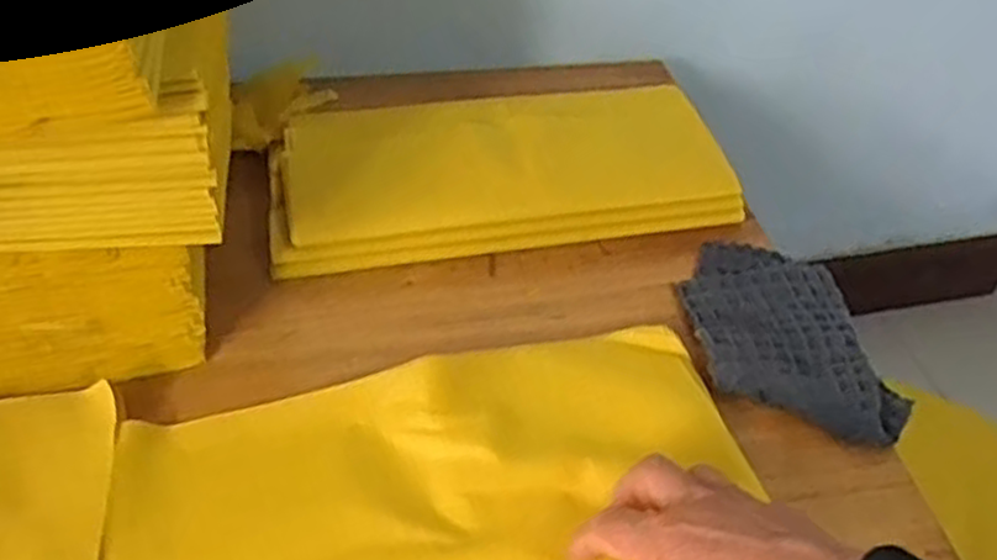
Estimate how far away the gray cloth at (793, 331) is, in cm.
53.1
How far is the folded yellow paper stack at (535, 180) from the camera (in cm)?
59.9
